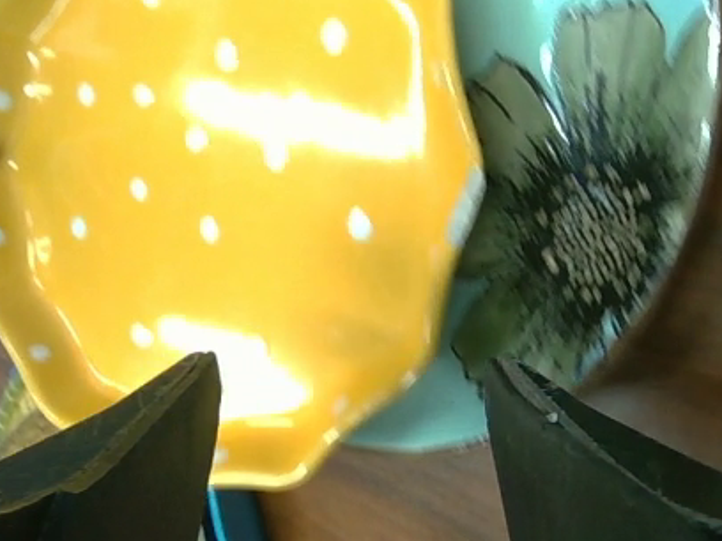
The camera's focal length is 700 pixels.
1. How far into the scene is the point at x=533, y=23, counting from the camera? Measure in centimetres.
~16.9 cm
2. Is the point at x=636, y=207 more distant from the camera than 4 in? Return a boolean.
True
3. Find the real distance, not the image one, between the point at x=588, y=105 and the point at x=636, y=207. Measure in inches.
~1.1 in
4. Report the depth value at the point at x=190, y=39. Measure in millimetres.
~218 mm
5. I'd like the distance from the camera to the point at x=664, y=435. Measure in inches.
~6.7 in
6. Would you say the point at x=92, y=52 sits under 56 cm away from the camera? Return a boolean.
True
